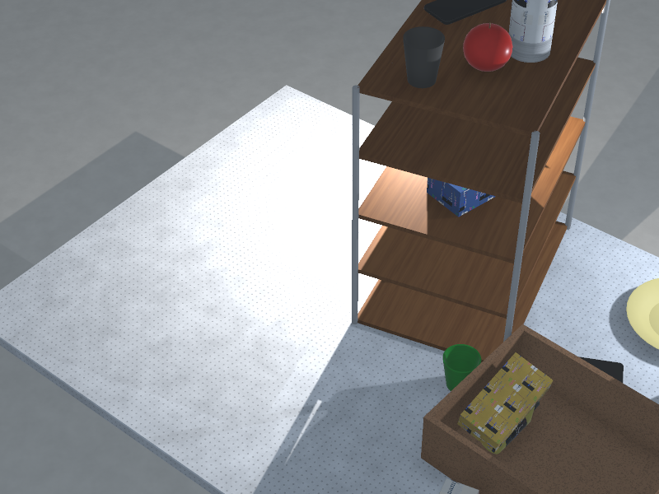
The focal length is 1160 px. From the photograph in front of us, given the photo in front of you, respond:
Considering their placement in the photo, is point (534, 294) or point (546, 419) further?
point (534, 294)

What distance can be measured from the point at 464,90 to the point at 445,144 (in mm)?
149

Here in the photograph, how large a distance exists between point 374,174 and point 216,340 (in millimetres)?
619

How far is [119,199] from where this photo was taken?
3.956 meters

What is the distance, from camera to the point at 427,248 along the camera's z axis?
231.1 cm

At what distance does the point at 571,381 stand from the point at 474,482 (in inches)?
11.38

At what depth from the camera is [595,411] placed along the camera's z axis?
217.0 centimetres

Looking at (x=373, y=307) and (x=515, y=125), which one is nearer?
(x=515, y=125)

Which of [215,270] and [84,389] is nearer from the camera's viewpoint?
[84,389]

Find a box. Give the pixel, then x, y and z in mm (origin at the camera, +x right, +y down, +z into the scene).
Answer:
(504, 402), at (316, 280, 2088)

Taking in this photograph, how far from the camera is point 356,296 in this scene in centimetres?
231.8

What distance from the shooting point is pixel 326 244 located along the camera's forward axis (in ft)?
8.357

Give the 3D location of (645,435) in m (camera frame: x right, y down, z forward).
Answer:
(0.575, 0.343, 2.108)

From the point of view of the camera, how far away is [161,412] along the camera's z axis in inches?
87.04

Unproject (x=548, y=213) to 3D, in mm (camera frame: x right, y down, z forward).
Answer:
(450, -69, 2383)

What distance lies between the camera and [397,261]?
7.496 feet

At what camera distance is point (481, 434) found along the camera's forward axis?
2.064 metres

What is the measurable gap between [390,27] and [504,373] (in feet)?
9.311
